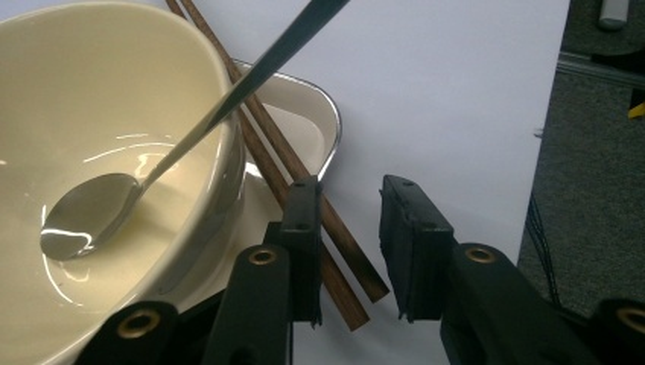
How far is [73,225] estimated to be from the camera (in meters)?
0.129

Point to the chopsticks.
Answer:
[346, 247]

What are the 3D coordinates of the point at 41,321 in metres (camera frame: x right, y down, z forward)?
(-0.095, 0.047, 0.111)

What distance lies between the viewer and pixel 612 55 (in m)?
0.965

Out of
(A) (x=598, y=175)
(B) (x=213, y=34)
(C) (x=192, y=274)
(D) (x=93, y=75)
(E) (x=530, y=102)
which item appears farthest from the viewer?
(A) (x=598, y=175)

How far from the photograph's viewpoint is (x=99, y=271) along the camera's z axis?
128 millimetres

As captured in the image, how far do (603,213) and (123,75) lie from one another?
99.5cm

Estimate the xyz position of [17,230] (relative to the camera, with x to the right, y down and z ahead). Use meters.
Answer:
(-0.122, 0.019, 0.131)

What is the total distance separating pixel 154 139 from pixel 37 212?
56 mm

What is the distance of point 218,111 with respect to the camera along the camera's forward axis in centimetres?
8.7

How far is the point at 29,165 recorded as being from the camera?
0.135 meters

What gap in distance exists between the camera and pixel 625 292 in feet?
2.306

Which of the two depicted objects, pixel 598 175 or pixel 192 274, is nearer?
pixel 192 274

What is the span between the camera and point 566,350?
0.047 m

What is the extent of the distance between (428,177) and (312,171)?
5.2cm

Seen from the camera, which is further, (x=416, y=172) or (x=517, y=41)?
(x=517, y=41)

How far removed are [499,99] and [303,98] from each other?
0.319ft

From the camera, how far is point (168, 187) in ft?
0.472
